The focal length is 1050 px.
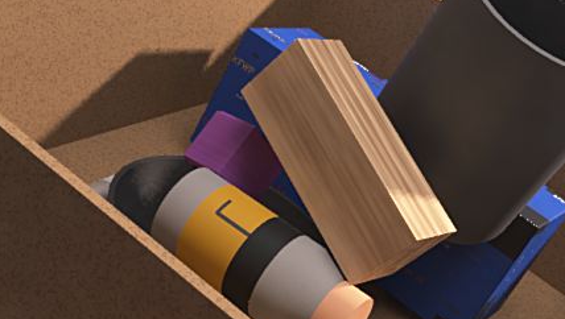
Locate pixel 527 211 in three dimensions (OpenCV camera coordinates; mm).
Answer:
(124, 27, 544)

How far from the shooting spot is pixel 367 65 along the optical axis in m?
0.711

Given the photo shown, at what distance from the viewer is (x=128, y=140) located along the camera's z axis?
0.610 meters

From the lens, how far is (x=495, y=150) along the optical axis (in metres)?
0.461

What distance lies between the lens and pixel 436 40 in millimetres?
464

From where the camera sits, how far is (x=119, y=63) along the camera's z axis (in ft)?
1.883

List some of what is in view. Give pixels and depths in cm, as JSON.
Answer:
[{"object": "mug", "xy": [506, 88], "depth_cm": 44.1}, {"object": "block", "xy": [346, 160], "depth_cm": 43.8}, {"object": "bottle", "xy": [259, 261], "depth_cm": 43.6}, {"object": "cube", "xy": [235, 154], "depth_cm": 48.1}]

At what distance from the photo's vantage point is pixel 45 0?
487 mm

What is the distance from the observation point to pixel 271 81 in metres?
0.458

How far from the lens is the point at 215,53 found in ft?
2.166
